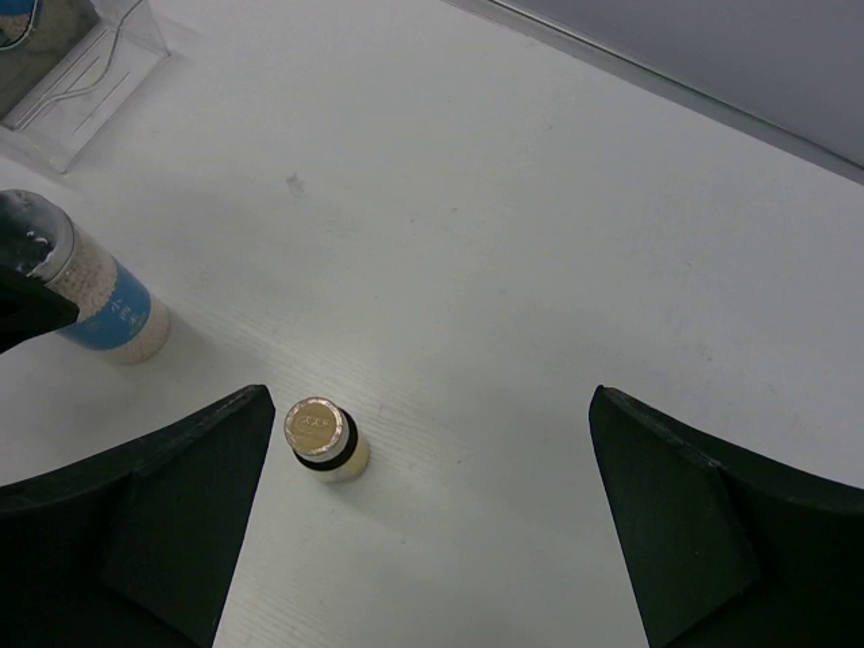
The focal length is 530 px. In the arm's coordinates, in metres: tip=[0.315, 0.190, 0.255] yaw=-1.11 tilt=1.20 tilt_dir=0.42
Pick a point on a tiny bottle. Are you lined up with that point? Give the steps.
Tiny bottle: pixel (326, 439)
Going straight down, the gripper lands at: (403, 466)
Gap right in the picture ≈ -0.040 m
Gap up in the picture ≈ 0.001 m
Picture right, in the arm's axes = (cos(yaw), sin(yaw)) = (cos(-1.11), sin(-1.11)) = (0.445, -0.896)
Picture up, in the arm's axes = (-sin(yaw), cos(yaw)) = (0.896, 0.445)
Move = gap right × picture right + gap up × picture up = -0.040 × (0.445, -0.896) + 0.001 × (0.896, 0.445) = (-0.017, 0.036) m
New position = tip + move = (0.315, 0.190) + (-0.017, 0.036) = (0.298, 0.226) m
Length of the move = √((-0.017)² + 0.036²) = 0.040 m
Lined up (within 0.02 m)? 0.040 ≥ 0.02, so no
